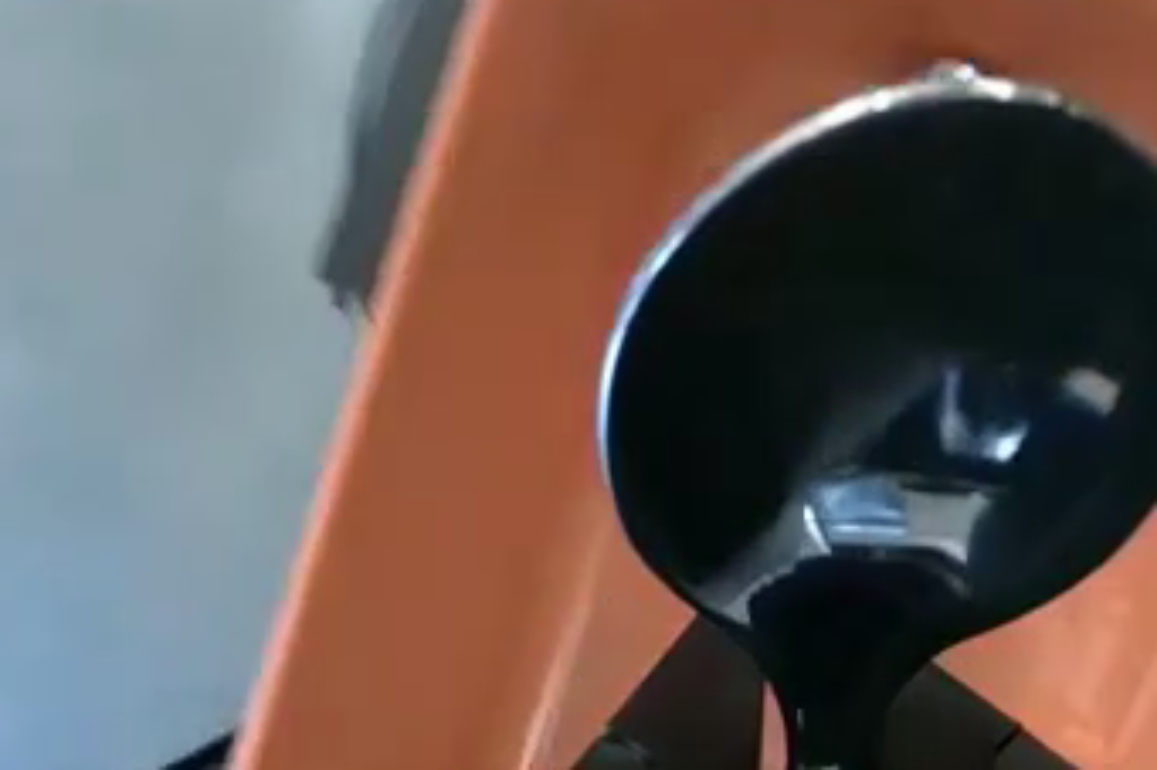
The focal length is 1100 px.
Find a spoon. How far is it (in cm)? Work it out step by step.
Pixel: (914, 368)
Edges: (635, 281), (1045, 599)
Span in the image = sqrt((1045 - 635)^2 + (599 - 281)^2) = 519 px
True span: about 3.7 cm
Distance = focal length * true span / span in the image = 1100 * 3.7 / 519 = 7.8 cm
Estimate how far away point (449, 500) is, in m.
0.162
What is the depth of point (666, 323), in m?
0.076
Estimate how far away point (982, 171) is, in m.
0.072
